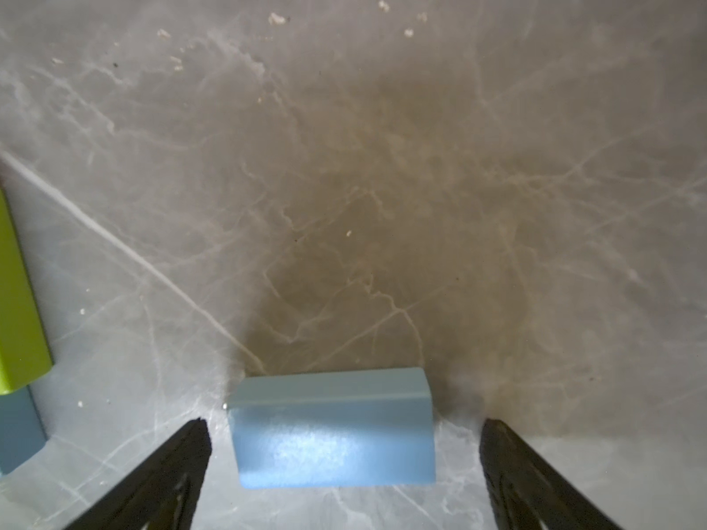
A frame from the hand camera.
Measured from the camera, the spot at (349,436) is 0.089 meters away.
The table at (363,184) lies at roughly 0.090 meters from the camera.
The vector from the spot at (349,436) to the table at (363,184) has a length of 0.070 meters.
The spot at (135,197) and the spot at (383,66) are 0.084 meters apart.
